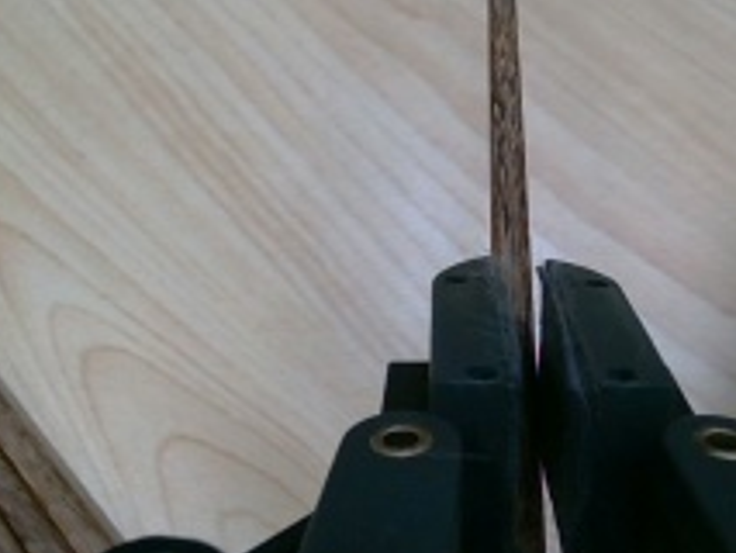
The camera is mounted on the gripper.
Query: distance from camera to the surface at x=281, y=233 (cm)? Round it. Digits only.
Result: 19
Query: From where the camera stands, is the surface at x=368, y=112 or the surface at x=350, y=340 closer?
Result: surface at x=350, y=340
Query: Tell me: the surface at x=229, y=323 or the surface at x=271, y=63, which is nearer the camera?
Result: surface at x=229, y=323
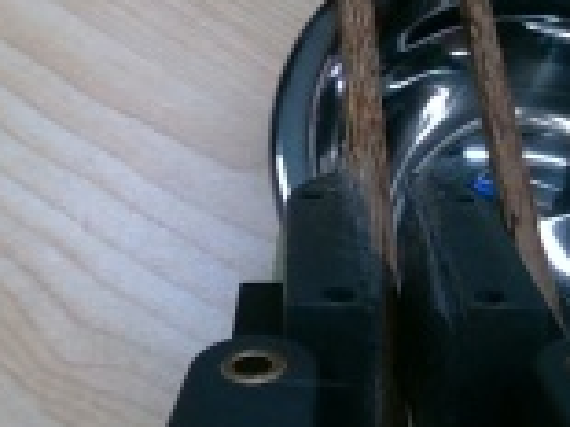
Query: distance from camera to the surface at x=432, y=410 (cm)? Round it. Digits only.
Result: 8
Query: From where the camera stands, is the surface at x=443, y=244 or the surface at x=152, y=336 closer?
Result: surface at x=443, y=244
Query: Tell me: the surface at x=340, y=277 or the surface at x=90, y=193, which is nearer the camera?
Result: surface at x=340, y=277
